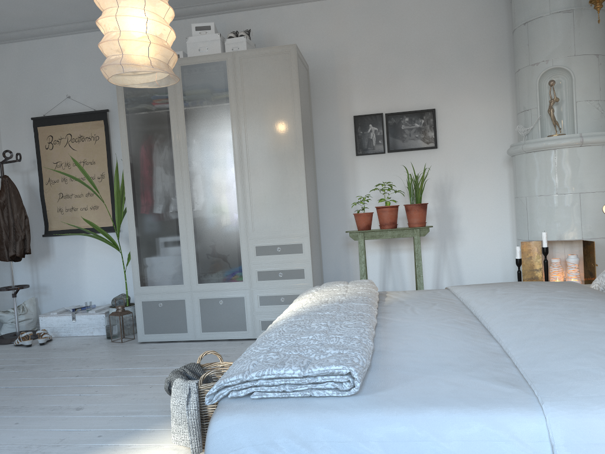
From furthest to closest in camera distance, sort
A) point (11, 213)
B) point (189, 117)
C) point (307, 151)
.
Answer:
point (189, 117), point (11, 213), point (307, 151)

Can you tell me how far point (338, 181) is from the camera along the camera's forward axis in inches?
180

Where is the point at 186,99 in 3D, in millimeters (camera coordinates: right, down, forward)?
(-1512, -1801, 6858)

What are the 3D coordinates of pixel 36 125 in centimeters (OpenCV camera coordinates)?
(-252, -105, 495)

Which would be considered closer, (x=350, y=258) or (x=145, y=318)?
(x=145, y=318)

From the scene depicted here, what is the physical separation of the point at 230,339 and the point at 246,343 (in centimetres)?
22

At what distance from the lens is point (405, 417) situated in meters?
1.09

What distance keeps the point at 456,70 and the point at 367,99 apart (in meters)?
0.77

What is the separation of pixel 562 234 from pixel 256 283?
2.20 m

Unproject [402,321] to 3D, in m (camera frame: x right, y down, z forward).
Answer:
(0.34, 0.29, 1.77)

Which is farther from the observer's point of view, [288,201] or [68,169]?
[68,169]

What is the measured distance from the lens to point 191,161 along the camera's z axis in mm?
6690

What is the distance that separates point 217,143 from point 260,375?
5770mm

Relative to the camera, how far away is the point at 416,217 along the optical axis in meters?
3.96

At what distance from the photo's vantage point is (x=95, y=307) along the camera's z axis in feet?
15.9

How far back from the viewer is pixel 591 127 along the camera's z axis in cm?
356

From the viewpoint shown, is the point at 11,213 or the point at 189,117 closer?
the point at 11,213

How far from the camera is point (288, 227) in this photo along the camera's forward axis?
3914 millimetres

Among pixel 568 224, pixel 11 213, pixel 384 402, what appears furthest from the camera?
pixel 11 213

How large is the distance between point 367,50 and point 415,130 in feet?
2.61

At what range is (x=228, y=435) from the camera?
1.15 metres

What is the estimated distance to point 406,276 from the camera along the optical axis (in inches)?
178

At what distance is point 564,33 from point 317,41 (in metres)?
1.94
